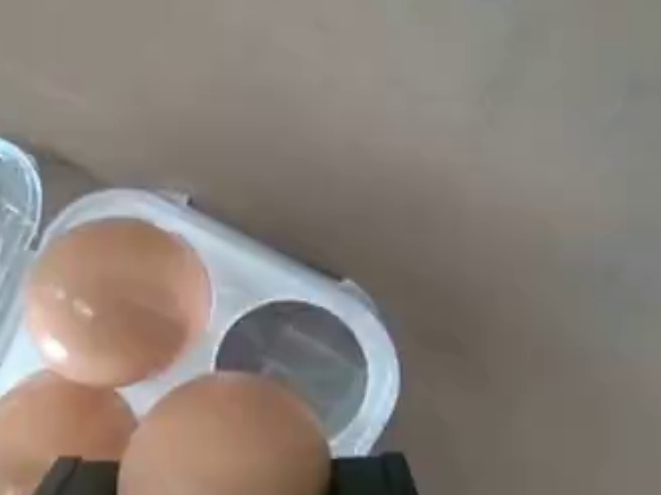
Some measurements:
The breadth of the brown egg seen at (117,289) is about 46 mm.
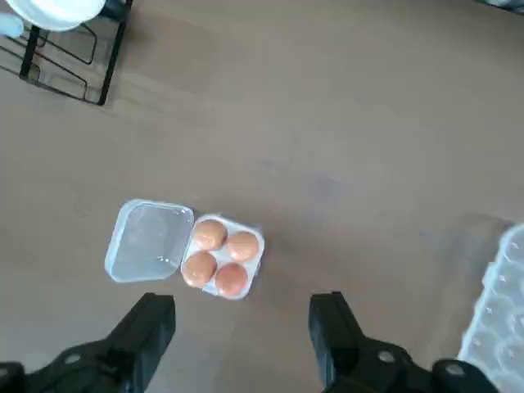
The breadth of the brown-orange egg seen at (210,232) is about 43 mm.
